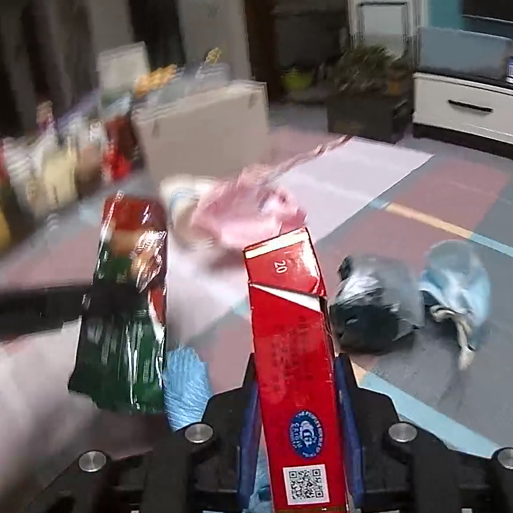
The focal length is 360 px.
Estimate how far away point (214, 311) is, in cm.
29.3
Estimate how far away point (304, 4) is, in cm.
258.0
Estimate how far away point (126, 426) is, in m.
0.21
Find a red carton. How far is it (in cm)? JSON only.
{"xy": [293, 344], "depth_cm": 10.4}
